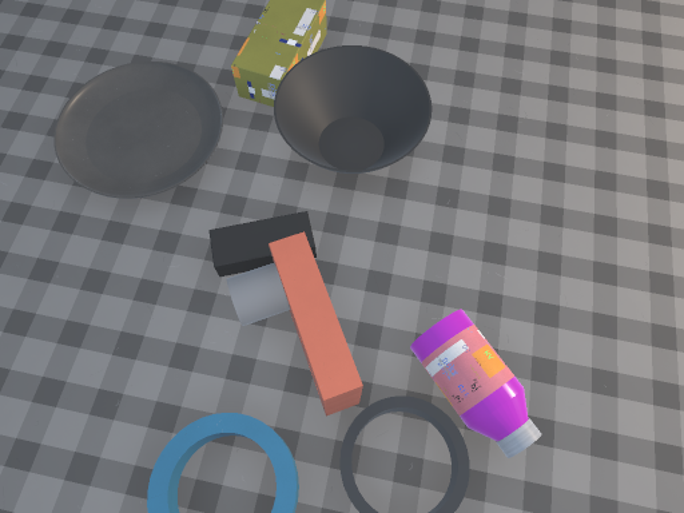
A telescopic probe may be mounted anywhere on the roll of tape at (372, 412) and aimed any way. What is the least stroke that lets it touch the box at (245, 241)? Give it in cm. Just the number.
14
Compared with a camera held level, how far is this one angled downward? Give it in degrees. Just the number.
66
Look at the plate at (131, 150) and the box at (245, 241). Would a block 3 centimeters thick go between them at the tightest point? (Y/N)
Y
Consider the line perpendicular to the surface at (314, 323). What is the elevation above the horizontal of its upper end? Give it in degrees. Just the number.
90
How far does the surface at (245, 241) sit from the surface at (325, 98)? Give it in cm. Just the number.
17
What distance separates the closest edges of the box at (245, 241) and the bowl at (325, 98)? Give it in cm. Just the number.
4
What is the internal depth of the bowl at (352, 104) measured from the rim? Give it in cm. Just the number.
6
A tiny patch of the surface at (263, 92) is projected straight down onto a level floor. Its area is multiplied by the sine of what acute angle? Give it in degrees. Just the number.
0
